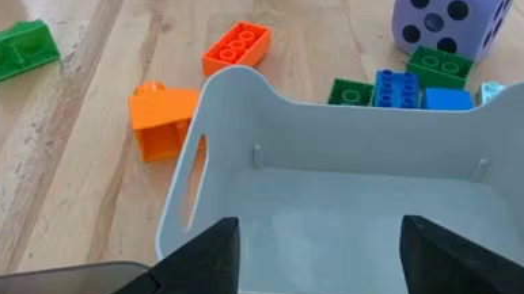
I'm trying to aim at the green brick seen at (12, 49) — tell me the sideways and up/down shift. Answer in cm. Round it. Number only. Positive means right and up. [-23, 1]
